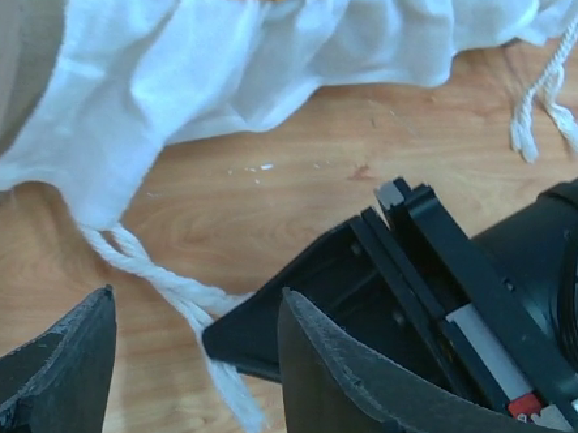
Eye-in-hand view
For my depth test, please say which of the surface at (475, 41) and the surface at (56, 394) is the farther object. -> the surface at (475, 41)
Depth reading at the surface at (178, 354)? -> about 271 millimeters
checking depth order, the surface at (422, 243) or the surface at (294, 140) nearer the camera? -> the surface at (422, 243)
